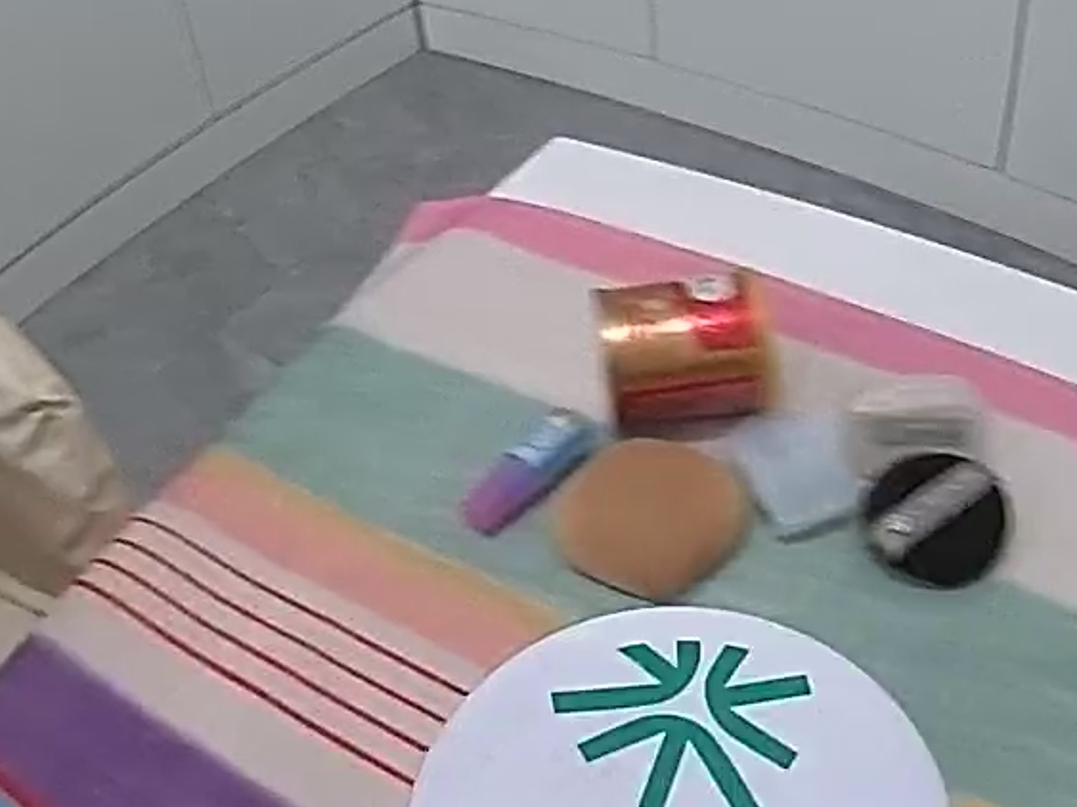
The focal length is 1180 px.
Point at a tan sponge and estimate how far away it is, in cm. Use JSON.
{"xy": [655, 519], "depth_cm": 41.2}
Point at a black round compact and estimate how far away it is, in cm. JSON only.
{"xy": [936, 519], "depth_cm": 40.2}
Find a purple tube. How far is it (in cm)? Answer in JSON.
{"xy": [525, 471], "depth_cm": 42.5}
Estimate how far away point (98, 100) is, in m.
1.204
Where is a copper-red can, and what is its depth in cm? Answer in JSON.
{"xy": [678, 347], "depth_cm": 42.0}
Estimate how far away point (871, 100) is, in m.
1.238
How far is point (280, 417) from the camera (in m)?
0.468
